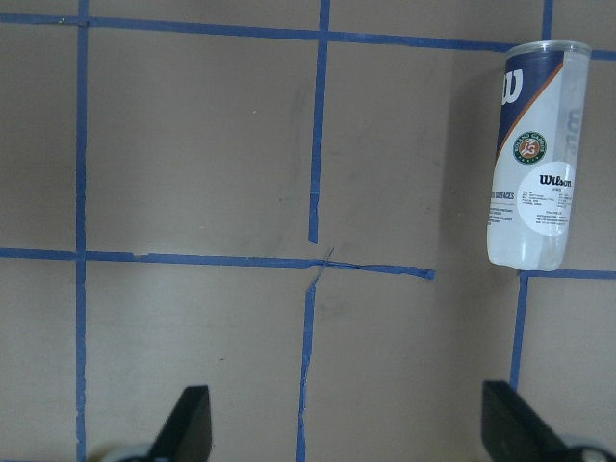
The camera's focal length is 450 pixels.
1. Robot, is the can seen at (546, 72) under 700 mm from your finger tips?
Yep
